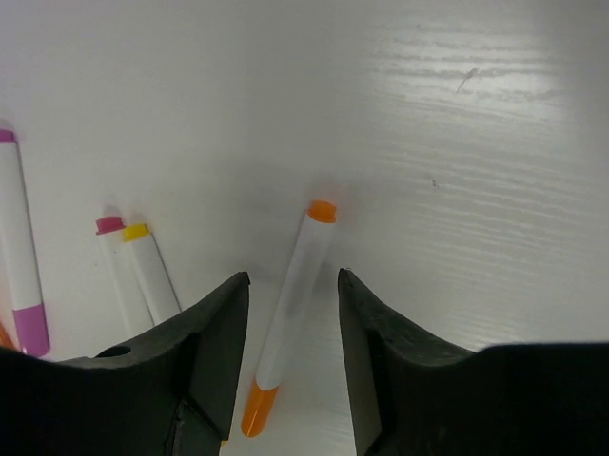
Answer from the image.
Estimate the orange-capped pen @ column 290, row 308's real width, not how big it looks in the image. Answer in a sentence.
The orange-capped pen @ column 290, row 308 has a width of 1.3 cm.

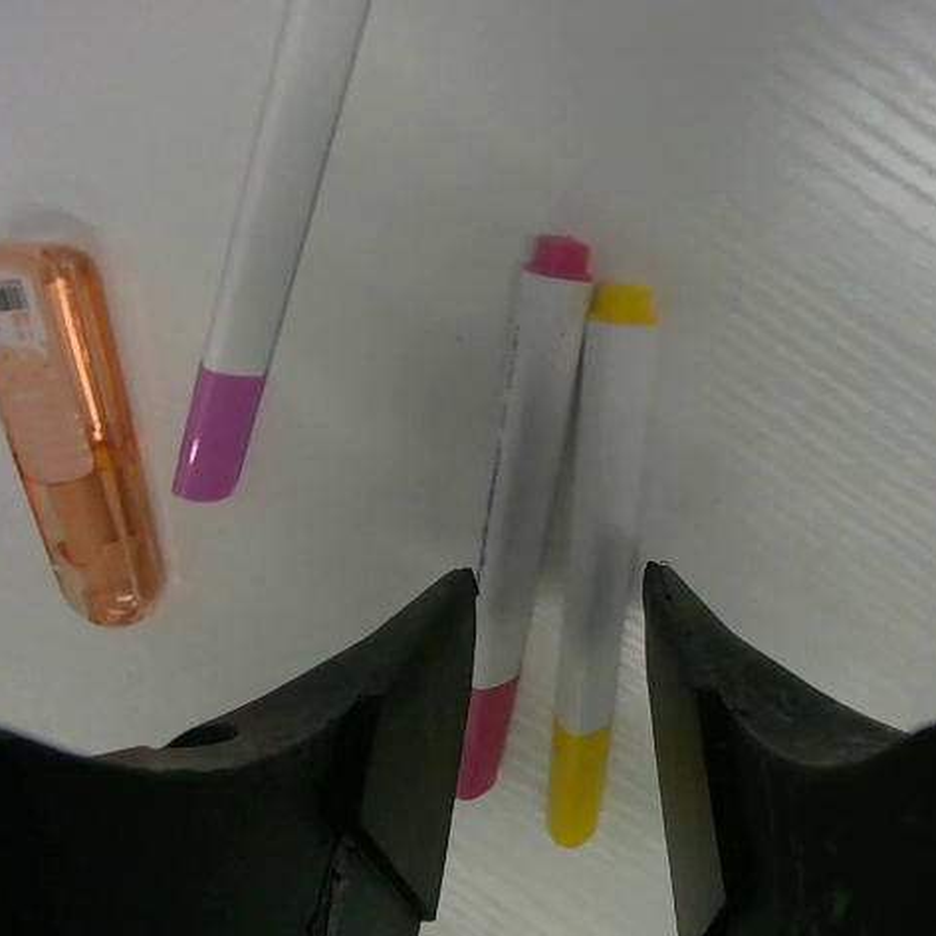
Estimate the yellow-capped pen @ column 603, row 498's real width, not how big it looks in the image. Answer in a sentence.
The yellow-capped pen @ column 603, row 498 has a width of 1.4 cm.

